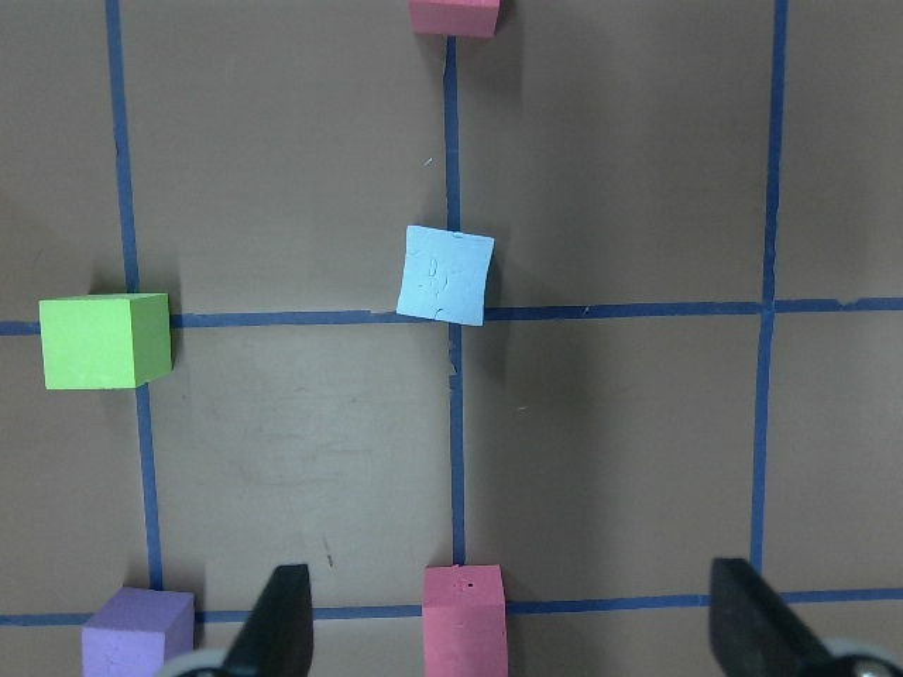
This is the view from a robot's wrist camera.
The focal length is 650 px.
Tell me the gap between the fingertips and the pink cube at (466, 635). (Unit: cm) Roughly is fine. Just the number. 35
